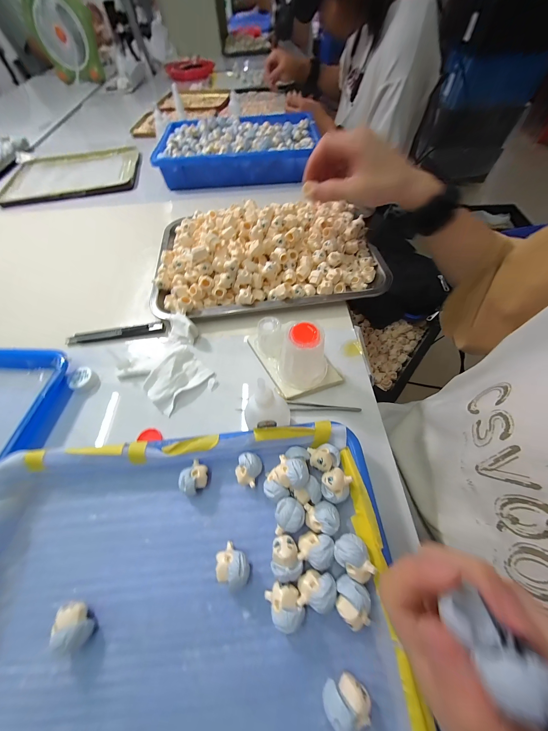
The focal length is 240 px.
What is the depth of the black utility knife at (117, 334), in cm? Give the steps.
Edges: (66, 342), (167, 327)
Actual span across the view: about 14.3 cm
Span in pixels = sqrt((167 - 66)^2 + (342 - 327)^2) = 102 px
Depth = focal length * actual span / span in pixels = 240 * 14.3 / 102 = 33.6 cm
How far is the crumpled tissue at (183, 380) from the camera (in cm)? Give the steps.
Edges: (150, 401), (201, 361)
Actual span across the view: about 7.7 cm
Span in pixels = sqrt((201 - 150)^2 + (401 - 361)^2) = 65 px
Depth = focal length * actual span / span in pixels = 240 * 7.7 / 65 = 28.4 cm
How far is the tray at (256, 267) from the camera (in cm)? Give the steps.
Edges: (150, 301), (389, 269)
Actual span across the view: about 37.6 cm
Span in pixels = sqrt((389 - 150)^2 + (301 - 269)^2) = 241 px
Depth = focal length * actual span / span in pixels = 240 * 37.6 / 241 = 37.4 cm
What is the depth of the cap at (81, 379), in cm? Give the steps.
Edges: (67, 379), (99, 379)
Actual span across the view: about 3.9 cm
Span in pixels = 99 - 67 = 32 px
Depth = focal length * actual span / span in pixels = 240 * 3.9 / 32 = 29.2 cm
